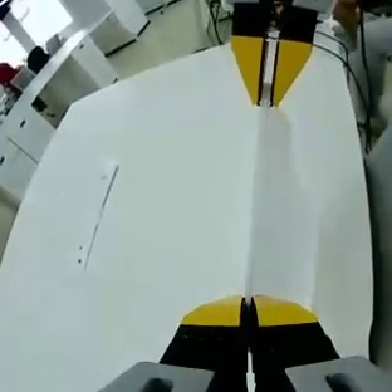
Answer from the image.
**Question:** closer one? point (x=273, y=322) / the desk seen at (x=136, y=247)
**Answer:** point (x=273, y=322)

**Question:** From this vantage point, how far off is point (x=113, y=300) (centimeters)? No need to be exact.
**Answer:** 49

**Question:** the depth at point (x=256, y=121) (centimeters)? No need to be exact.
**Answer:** 52

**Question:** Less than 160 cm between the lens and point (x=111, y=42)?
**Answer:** no

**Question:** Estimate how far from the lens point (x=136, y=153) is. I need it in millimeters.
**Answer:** 672

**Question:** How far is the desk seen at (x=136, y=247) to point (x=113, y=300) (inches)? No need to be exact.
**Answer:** 5

